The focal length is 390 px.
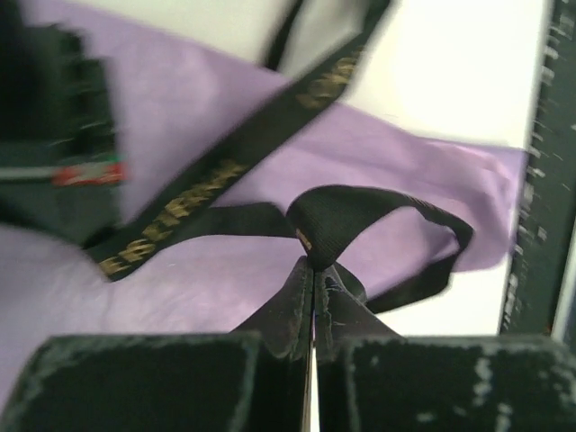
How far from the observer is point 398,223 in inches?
10.53

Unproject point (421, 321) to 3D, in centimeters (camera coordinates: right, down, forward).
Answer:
(11.6, 9.1, 32.5)

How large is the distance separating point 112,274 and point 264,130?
0.363ft

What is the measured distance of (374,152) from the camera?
236 mm

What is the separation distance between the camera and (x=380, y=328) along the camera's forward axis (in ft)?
0.26

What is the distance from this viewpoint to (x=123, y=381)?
33mm

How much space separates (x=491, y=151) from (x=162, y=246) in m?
0.23

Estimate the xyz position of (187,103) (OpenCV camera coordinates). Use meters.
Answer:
(-0.058, -0.066, 0.232)

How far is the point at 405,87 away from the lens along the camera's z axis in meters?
0.25

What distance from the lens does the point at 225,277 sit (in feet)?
0.89

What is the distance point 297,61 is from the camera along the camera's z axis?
0.805ft

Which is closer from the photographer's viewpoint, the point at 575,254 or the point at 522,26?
the point at 522,26

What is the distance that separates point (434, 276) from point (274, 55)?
7.70 inches

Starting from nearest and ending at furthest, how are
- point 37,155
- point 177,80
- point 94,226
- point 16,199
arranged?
point 37,155
point 16,199
point 94,226
point 177,80

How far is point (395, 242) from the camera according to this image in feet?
0.90

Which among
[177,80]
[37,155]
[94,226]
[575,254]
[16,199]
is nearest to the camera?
[37,155]

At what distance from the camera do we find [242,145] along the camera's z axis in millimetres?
215

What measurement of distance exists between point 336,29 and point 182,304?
207 millimetres

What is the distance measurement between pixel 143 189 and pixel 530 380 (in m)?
0.24

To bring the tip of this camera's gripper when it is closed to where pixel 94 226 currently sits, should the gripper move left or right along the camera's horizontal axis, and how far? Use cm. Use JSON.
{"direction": "left", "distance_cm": 10.1}

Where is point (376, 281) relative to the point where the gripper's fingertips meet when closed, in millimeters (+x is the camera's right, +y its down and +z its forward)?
(55, 30, 132)

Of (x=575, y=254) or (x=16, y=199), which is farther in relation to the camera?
(x=575, y=254)

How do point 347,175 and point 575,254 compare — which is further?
point 575,254

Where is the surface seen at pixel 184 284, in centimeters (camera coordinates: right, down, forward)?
(-6.9, 4.6, 26.7)

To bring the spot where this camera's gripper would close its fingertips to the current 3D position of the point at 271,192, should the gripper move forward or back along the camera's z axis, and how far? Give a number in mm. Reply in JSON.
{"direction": "forward", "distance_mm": 96}

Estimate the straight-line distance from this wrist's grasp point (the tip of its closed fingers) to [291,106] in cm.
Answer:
10.1

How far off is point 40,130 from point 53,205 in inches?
1.98
